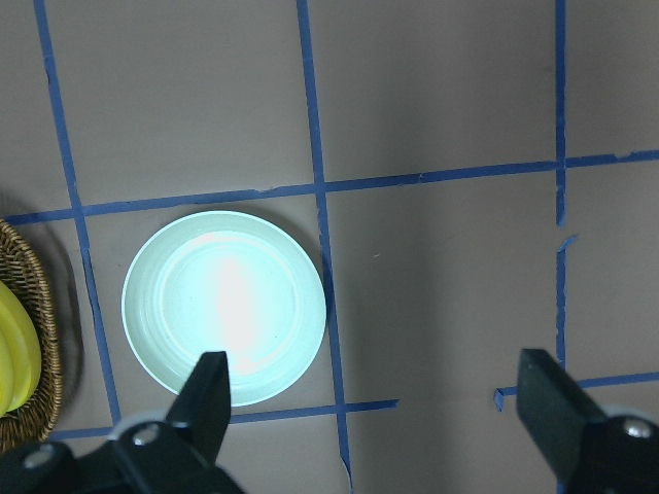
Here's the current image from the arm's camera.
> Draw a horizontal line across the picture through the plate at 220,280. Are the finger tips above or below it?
below
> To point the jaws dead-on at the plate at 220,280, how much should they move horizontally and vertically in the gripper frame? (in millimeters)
135 mm left, 61 mm down
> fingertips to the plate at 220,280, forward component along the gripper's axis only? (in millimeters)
310 mm
